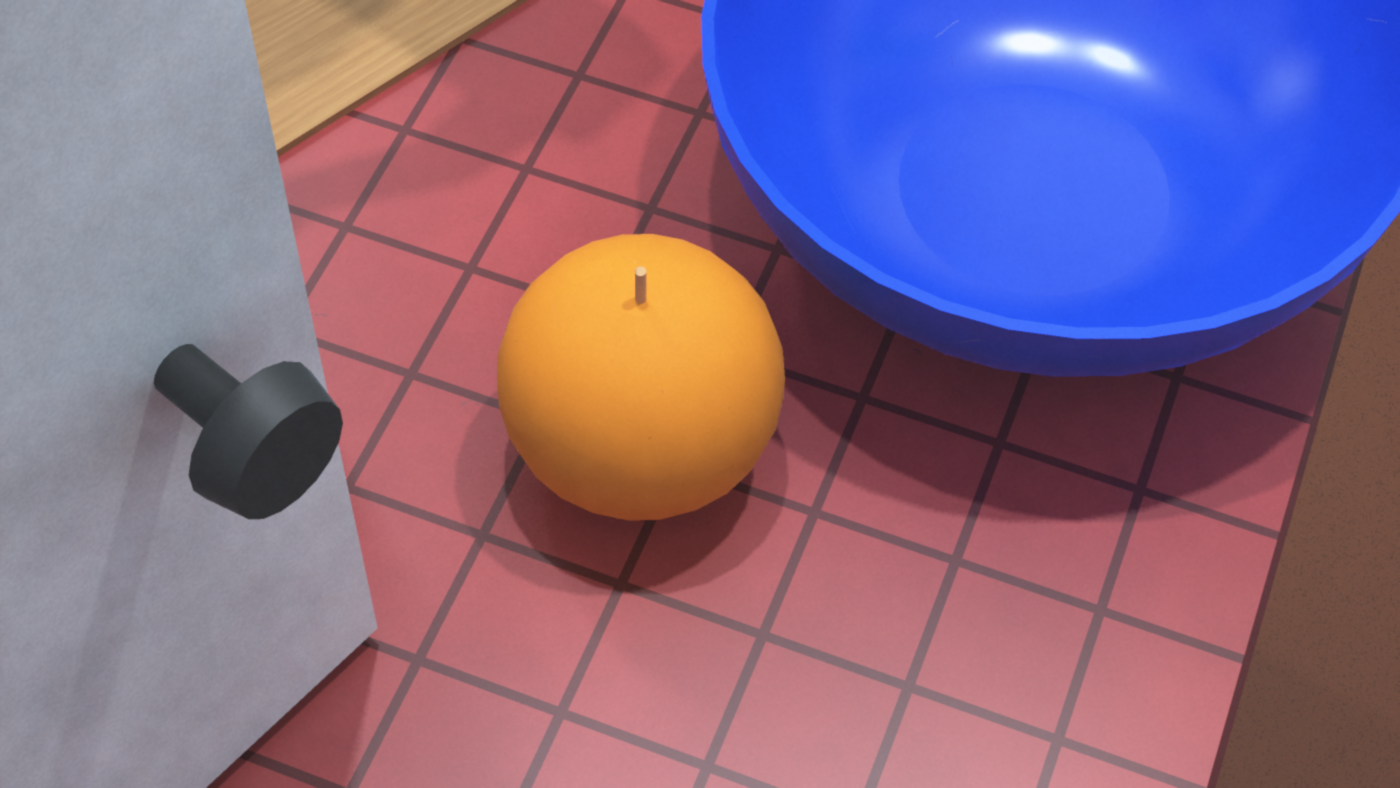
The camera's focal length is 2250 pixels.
Q1. Estimate, in the real 3D scene, the distance from the bowl at pixel (x=1065, y=164) to the spot at (x=1337, y=372). In cm, please.
A1. 118.8 cm

Q2. What is the direct line distance between the spot at (x=817, y=571) and the spot at (x=862, y=465) in cm?
A2. 3.2 cm

Q3. distance camera the bowl at pixel (x=1065, y=164)
In cm, please.
A3. 58.9 cm

